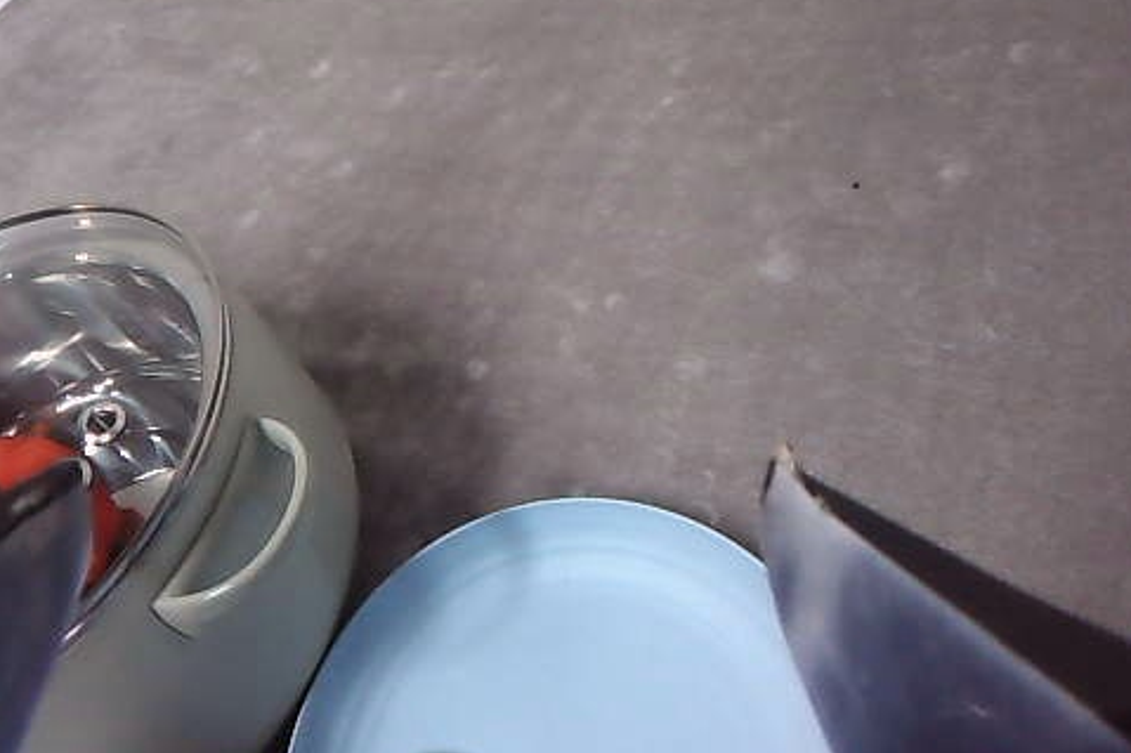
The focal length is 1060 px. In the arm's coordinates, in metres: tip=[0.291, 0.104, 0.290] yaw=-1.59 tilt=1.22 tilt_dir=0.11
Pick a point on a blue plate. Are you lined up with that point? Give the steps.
Blue plate: at (584, 650)
Spot straight below the gripper: below the picture
Gap right in the picture ≈ -0.022 m
Gap up in the picture ≈ 0.119 m
Picture right, in the arm's axes = (cos(yaw), sin(yaw)) = (cos(-1.59), sin(-1.59)) = (-0.019, -1.000)
Picture up, in the arm's axes = (-sin(yaw), cos(yaw)) = (1.000, -0.019)
Move = gap right × picture right + gap up × picture up = -0.022 × (-0.019, -1.000) + 0.119 × (1.000, -0.019) = (0.119, 0.020) m
New position = tip + move = (0.291, 0.104) + (0.119, 0.020) = (0.410, 0.124) m
Distance to move = √(0.119² + 0.020²) = 0.121 m
Lined up (within 0.02 m)? 0.121 ≥ 0.02, so no
